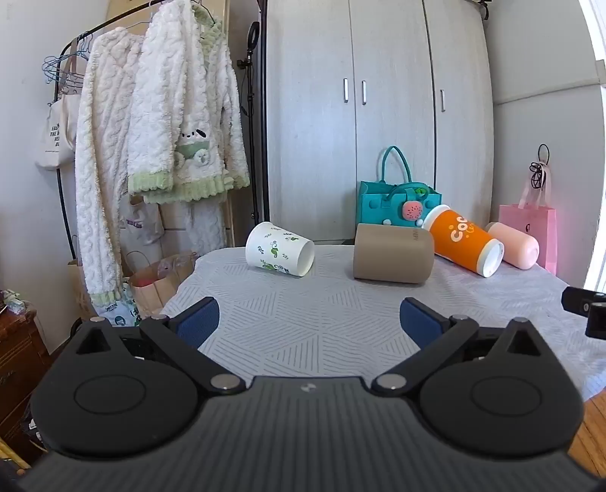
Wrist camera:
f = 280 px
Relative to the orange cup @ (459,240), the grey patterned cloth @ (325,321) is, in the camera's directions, 216 mm left, 82 mm down and 107 mm back.
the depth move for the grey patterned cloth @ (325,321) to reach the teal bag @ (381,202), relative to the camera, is farther
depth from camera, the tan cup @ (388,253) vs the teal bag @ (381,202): closer
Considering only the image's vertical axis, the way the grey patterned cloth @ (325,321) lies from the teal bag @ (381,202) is down.
